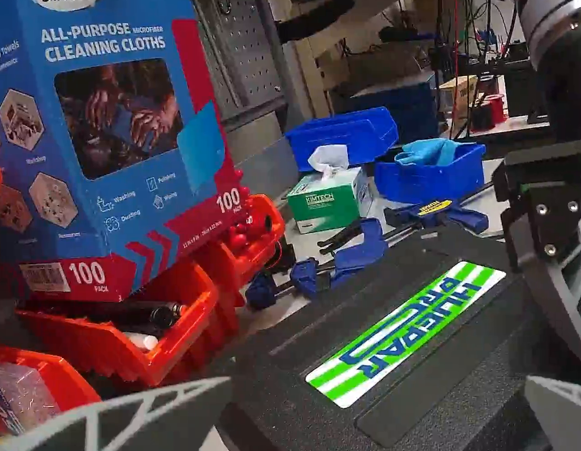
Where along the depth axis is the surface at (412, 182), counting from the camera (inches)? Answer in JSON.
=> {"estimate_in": 28.7}
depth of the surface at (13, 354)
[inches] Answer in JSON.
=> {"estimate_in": 13.3}
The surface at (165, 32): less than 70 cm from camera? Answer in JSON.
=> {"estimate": true}
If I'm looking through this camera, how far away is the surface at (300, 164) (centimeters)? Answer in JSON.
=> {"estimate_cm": 86.3}
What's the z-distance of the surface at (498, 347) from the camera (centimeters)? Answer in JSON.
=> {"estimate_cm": 23.0}
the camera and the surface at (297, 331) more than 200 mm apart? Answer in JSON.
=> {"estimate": true}
